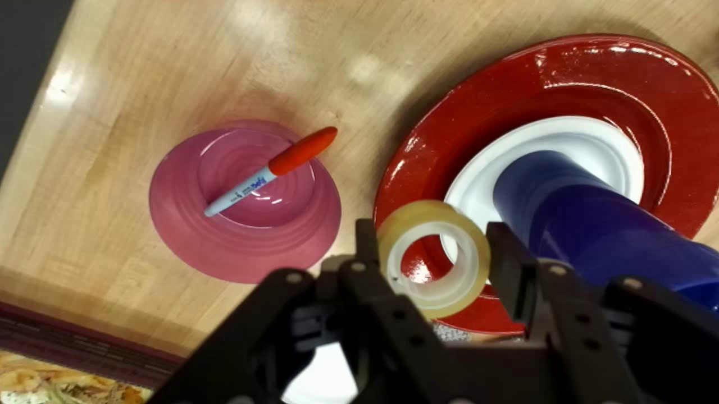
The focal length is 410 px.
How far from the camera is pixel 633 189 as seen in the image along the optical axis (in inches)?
12.04

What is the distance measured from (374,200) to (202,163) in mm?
120

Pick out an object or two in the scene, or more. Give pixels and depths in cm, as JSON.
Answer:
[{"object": "round red plate", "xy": [606, 63], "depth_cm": 25.1}, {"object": "blue plastic cup", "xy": [606, 230], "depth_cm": 20.7}, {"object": "white plate", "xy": [592, 139], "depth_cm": 28.5}, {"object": "round yellowish tape roll", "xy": [432, 215], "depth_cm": 15.4}]

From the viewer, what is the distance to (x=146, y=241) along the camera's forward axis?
319mm

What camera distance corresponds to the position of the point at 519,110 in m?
0.272

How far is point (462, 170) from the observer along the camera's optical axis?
285 millimetres

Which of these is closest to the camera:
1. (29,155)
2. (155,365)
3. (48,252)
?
(29,155)

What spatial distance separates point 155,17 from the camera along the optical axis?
23.5cm

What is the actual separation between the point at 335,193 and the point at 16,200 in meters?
0.229

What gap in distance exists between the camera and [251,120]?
271 mm

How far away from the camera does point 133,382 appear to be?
0.353 m

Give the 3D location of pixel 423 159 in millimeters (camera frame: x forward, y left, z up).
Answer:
(276, -43, 29)

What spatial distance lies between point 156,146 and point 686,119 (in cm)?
35.5

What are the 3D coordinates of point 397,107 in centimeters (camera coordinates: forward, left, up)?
(27.7, -2.5, 6.4)

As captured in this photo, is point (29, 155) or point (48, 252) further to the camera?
point (48, 252)

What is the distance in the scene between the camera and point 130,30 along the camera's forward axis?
23.8 centimetres

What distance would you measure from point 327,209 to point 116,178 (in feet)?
0.489

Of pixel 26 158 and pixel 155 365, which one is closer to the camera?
pixel 26 158
